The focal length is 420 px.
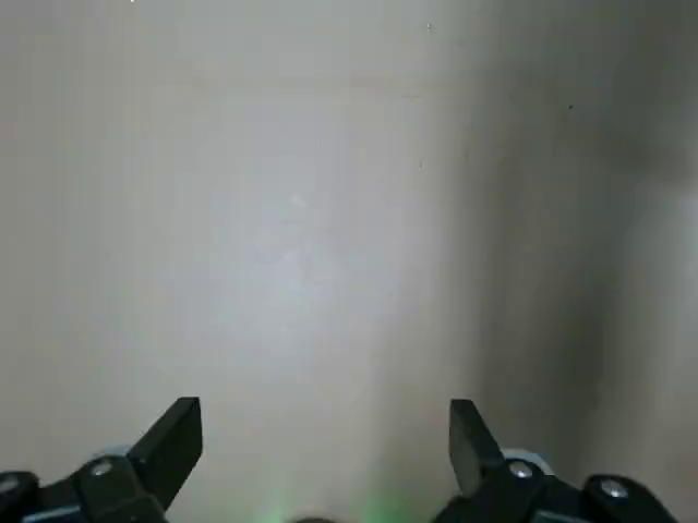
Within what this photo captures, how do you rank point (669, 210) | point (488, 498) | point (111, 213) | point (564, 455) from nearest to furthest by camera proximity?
point (488, 498), point (669, 210), point (111, 213), point (564, 455)

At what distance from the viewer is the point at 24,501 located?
3.57 inches

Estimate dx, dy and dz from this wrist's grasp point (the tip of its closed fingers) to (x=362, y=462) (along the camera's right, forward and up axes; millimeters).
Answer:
(26, 486, -247)

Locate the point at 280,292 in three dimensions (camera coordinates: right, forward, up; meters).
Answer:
(-0.096, 0.584, -0.034)

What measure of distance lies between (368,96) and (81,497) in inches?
19.74

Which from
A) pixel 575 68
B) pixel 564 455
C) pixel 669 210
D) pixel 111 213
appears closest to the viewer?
pixel 575 68

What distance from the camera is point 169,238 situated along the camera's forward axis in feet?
1.893

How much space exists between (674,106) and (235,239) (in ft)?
1.835

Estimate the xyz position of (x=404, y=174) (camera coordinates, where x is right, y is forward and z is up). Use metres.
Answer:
(0.067, 0.532, 0.117)

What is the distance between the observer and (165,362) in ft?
2.052

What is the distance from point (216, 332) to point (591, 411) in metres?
0.544

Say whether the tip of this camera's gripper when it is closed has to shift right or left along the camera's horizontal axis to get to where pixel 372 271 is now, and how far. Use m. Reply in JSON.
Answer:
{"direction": "right", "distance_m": 0.037}

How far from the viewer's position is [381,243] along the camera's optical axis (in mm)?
556

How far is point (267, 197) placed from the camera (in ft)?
1.813

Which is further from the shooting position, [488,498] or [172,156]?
[172,156]

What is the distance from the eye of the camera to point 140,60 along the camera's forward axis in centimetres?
52.2

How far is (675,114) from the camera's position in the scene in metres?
0.490

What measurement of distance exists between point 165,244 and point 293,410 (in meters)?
0.302

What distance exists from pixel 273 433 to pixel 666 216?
612mm

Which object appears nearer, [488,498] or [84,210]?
[488,498]

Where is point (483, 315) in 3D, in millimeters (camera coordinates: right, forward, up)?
(179, 570, -65)

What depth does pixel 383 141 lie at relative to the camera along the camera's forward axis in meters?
0.524

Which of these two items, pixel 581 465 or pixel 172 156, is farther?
pixel 581 465

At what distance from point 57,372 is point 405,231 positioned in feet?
1.868

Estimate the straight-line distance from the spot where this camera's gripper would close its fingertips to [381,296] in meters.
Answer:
0.421

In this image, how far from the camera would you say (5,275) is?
2.003 ft

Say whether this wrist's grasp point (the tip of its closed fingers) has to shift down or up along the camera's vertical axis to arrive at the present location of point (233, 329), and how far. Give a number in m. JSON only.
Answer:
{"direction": "down", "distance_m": 0.038}
